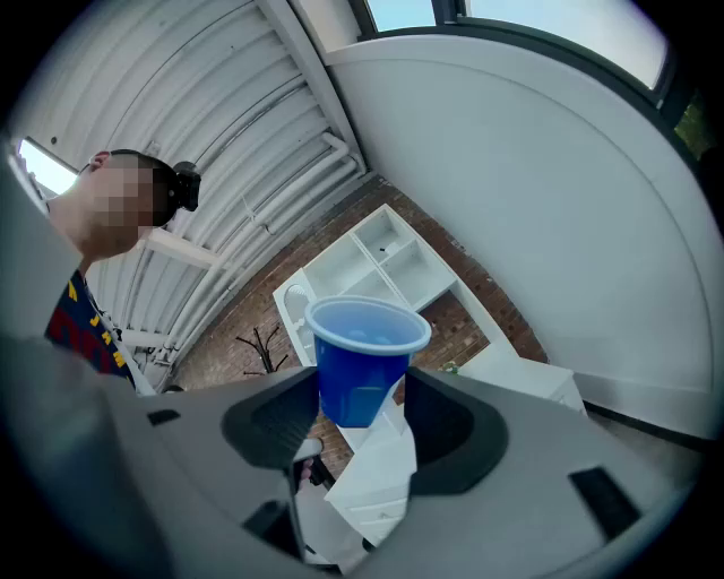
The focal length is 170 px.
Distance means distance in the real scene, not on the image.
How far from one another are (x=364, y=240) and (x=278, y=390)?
3.930 ft

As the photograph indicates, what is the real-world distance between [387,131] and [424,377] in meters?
1.36

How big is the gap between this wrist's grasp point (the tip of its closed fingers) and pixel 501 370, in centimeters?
97.2

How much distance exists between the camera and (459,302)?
3.517 ft

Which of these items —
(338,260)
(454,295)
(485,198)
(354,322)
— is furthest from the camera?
(338,260)

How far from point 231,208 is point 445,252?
6.258ft

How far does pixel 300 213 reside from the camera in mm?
1414

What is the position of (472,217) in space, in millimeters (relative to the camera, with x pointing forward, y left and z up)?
(856, -627, 391)

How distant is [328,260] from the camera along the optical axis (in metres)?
1.17

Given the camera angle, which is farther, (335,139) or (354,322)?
(335,139)

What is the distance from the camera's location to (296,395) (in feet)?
0.22

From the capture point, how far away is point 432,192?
103.4cm

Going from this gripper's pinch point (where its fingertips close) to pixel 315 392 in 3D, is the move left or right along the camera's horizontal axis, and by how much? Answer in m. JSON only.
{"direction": "left", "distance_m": 0.020}

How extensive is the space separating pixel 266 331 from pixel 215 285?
2.452 feet

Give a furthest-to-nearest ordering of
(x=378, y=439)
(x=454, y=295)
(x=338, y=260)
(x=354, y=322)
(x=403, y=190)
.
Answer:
(x=403, y=190)
(x=338, y=260)
(x=454, y=295)
(x=378, y=439)
(x=354, y=322)

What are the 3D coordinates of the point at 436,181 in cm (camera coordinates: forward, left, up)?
(91.5, -44.6, 64.0)

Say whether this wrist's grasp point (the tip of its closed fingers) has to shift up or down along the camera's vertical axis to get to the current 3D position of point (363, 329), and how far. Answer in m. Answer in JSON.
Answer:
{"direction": "up", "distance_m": 0.026}

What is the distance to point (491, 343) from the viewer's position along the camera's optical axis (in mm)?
872

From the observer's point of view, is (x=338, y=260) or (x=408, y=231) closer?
(x=408, y=231)

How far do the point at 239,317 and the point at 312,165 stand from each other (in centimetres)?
173.3

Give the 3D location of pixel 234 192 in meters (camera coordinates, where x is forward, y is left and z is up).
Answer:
(1.220, 1.166, 0.837)

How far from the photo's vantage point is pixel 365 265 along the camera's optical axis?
48.73 inches

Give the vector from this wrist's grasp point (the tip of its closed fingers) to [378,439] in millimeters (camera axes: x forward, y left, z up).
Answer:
(700, -94, -858)

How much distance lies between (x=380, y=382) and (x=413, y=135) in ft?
3.77

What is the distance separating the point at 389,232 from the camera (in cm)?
124.6

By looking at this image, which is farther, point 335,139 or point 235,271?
point 235,271

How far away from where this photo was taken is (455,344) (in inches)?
40.02
